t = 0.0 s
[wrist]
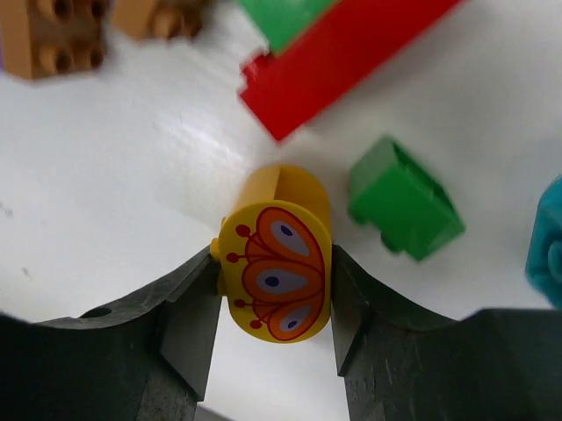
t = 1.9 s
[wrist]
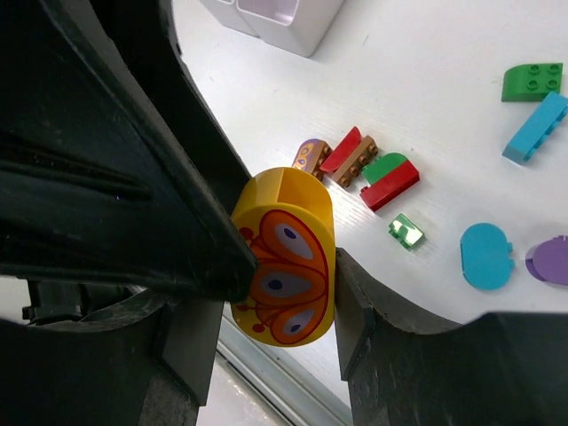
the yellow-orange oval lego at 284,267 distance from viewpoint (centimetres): 11
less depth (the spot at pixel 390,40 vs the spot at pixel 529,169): spot at pixel 529,169
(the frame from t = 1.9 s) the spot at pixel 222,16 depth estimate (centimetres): 51
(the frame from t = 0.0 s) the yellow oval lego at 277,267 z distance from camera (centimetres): 12
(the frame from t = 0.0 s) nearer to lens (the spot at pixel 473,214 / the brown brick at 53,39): brown brick at 53,39
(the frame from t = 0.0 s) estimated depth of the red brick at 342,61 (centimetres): 9
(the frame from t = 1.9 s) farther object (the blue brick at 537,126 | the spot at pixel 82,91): blue brick at 537,126
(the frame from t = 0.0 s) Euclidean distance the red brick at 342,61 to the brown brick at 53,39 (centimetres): 9
